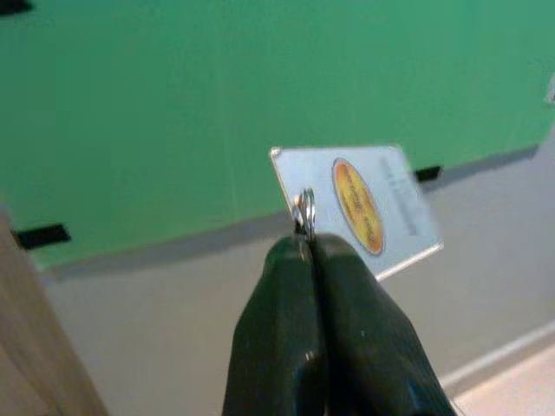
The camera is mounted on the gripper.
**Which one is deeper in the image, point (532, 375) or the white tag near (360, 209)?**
point (532, 375)

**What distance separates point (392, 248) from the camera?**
6.1 inches

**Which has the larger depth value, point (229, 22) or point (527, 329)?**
point (527, 329)

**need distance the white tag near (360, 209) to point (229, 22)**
7.0 inches

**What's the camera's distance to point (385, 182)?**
6.8 inches

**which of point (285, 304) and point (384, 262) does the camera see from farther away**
point (384, 262)

